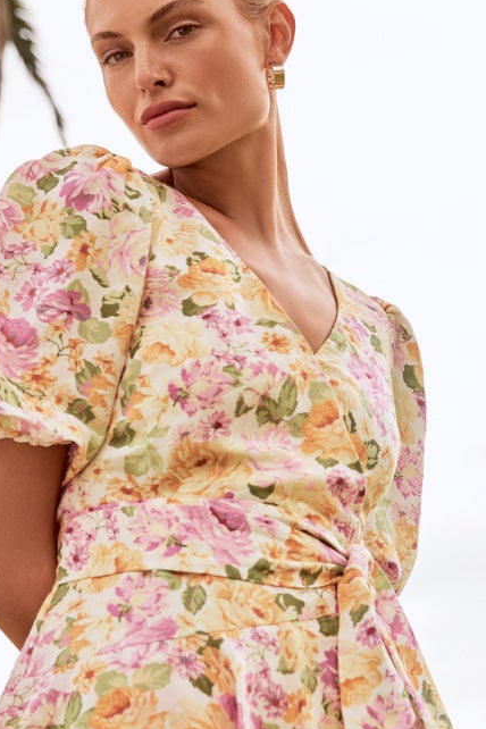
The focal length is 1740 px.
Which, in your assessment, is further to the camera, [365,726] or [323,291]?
[323,291]

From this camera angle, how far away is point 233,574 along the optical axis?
6.27 feet

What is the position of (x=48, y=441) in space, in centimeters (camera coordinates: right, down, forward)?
(-22, 9, 193)

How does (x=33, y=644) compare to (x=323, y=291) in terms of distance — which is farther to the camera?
(x=323, y=291)

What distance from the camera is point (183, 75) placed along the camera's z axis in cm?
227

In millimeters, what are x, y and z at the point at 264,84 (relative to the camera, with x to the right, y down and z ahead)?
(29, -381, 2386)

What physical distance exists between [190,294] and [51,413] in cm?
25

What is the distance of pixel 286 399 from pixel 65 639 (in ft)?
1.29

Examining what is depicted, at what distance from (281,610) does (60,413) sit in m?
0.33

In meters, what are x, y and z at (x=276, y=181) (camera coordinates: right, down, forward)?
(0.05, -0.26, 2.50)

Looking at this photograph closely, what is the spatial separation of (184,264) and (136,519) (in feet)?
1.16

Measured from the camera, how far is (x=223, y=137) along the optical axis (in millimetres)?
2329

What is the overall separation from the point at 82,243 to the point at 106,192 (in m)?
0.09

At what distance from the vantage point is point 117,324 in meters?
2.04

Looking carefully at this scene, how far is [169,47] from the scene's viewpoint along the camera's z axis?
7.48ft

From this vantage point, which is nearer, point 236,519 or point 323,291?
point 236,519

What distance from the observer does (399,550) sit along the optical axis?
8.29 ft

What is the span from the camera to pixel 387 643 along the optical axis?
6.67ft

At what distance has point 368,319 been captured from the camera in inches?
98.5

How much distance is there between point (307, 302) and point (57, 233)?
15.4 inches

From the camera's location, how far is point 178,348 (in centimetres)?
203
